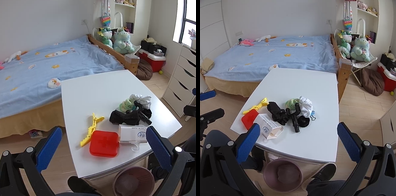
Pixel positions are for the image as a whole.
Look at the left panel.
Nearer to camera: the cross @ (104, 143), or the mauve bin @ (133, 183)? cross
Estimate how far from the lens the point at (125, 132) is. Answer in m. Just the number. 0.206
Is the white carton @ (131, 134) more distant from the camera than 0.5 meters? Nope.
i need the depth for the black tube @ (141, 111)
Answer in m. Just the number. 0.292
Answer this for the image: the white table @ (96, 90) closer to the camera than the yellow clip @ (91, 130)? Nope.
